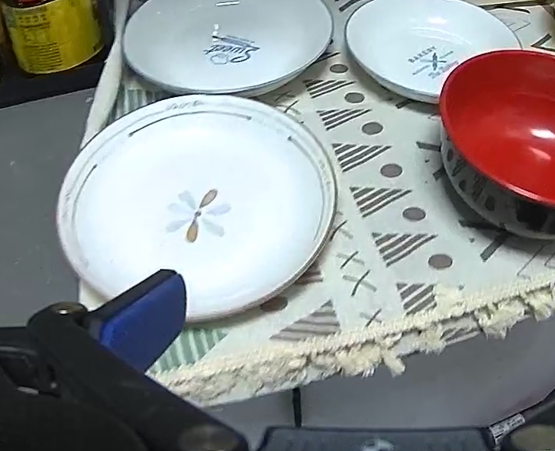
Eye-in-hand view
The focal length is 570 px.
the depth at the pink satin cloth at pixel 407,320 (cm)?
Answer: I can't answer that: there isn't a pink satin cloth in the photo.
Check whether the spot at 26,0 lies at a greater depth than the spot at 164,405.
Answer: Yep
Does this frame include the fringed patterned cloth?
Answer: Yep
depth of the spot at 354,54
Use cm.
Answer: It's 48.8 cm away.
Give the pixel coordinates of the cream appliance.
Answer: This photo doesn't show any cream appliance.
